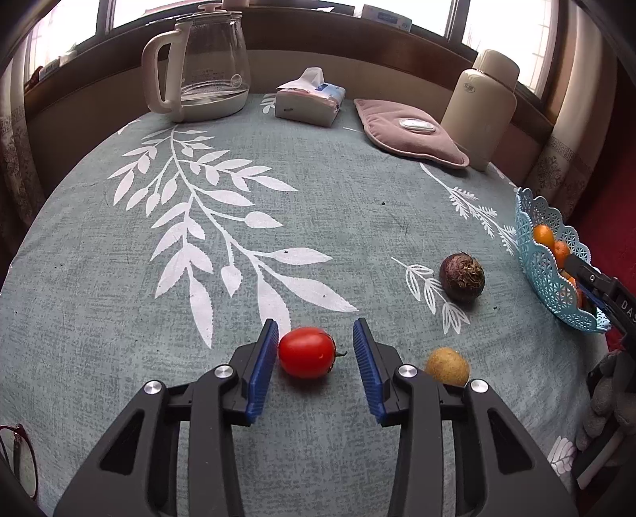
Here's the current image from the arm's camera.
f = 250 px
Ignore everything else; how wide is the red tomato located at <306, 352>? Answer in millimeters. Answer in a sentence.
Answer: The physical width of the red tomato located at <306, 352> comes out to 27 mm.
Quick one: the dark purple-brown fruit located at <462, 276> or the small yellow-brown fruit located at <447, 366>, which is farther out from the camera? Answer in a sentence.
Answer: Of the small yellow-brown fruit located at <447, 366> and the dark purple-brown fruit located at <462, 276>, the one with the larger depth is the dark purple-brown fruit.
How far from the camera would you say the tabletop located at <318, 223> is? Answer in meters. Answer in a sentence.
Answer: Relative to the camera, the tabletop located at <318, 223> sits at a depth of 0.19 m.
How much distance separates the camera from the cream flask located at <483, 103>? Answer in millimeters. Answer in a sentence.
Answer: The cream flask located at <483, 103> has a depth from the camera of 279 mm.
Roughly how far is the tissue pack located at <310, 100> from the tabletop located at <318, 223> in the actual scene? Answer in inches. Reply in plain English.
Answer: Straight-line distance, the tissue pack located at <310, 100> to the tabletop located at <318, 223>: 9 in.
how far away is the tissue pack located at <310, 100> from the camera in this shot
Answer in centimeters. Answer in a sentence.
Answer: Seen from the camera, the tissue pack located at <310, 100> lies at a depth of 30 cm.
